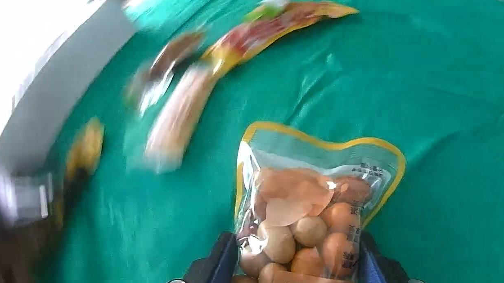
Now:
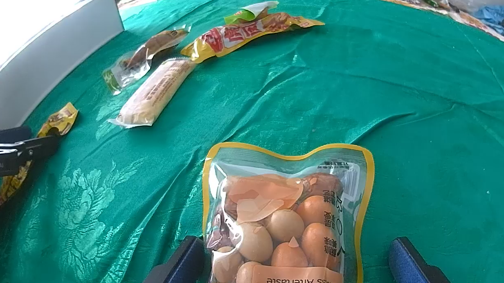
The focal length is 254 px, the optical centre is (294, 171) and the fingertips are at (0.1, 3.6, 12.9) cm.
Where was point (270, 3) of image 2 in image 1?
out of view
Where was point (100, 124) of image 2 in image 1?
[128, 152]
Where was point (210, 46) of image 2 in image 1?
[233, 52]
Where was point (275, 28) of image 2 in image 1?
[303, 21]
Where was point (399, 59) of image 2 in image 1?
[442, 53]
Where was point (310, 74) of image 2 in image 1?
[348, 81]
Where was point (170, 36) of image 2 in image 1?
[189, 40]
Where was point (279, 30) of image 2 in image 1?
[308, 24]
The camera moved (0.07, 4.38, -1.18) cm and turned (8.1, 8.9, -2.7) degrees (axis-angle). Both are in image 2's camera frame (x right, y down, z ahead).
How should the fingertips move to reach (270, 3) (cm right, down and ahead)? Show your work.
In image 1: out of view, so can't triangulate
Depth by eye ~ 25.3 cm
Right of the camera ~ -2.8 cm
Down from the camera ~ -20.0 cm
From the fingertips = (right, down, depth) - fingertips = (-2.8, -20.0, 25.3) - (0.1, 3.6, 12.9) = (-2.9, -23.6, 12.4) cm
Between the fingers? no
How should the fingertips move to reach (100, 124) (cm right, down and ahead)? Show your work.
In image 1: (128, 152)
Lens distortion: too large to triangulate
Depth by eye ~ 18.2 cm
Right of the camera ~ -18.0 cm
Down from the camera ~ -4.4 cm
From the fingertips = (right, down, depth) - fingertips = (-18.0, -4.4, 18.2) - (0.1, 3.6, 12.9) = (-18.1, -8.0, 5.3) cm
Between the fingers? no
